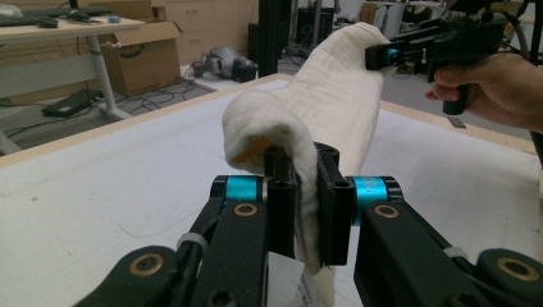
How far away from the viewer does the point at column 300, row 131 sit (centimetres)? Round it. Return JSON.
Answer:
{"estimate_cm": 11}
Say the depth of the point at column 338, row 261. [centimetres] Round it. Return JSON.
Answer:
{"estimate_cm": 9}
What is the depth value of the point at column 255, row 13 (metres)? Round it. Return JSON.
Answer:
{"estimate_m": 3.29}
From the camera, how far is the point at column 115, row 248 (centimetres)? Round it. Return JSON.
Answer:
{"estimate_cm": 24}
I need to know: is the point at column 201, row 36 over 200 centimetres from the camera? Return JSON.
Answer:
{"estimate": true}
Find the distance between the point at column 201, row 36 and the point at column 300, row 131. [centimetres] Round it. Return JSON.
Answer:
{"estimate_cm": 313}
